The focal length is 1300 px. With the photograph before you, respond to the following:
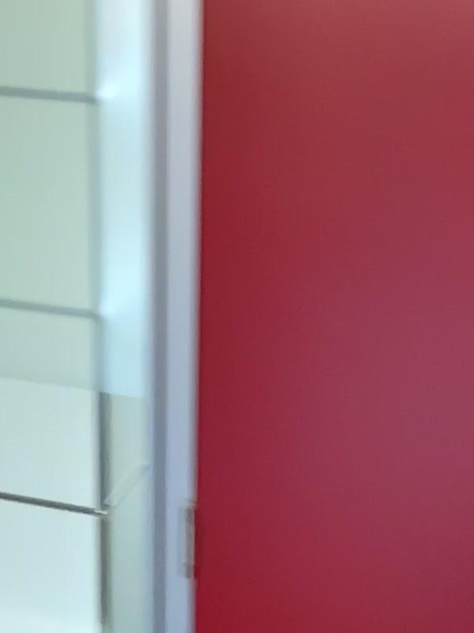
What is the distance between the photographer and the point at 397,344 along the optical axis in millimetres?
1815

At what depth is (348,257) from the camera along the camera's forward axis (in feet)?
5.89

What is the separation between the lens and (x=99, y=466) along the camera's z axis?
7.26 ft

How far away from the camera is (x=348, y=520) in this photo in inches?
76.2

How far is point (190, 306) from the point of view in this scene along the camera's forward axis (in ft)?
6.22

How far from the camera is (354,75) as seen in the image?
5.59ft

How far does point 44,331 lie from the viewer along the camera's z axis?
6.96 ft

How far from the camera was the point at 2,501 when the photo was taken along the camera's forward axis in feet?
7.36

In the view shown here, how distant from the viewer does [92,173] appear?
2006 mm
